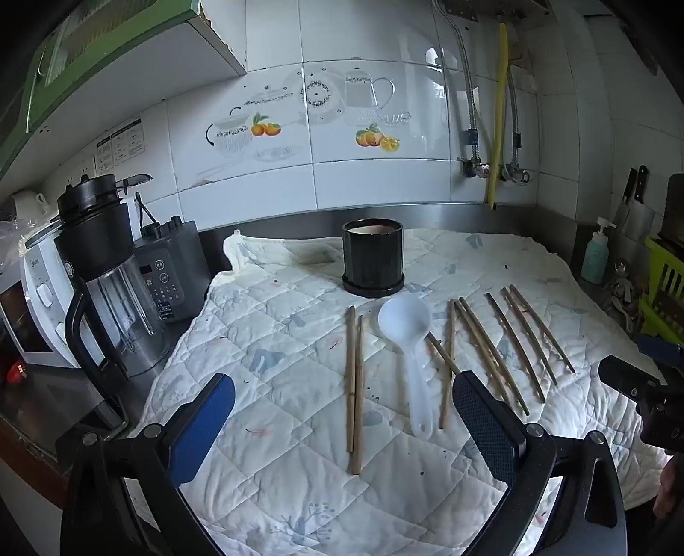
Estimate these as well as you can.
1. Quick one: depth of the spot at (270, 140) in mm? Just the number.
484
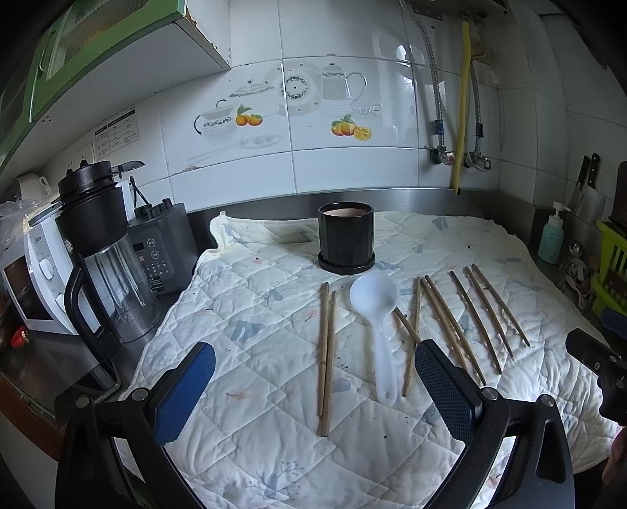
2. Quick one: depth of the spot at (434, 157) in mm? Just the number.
541
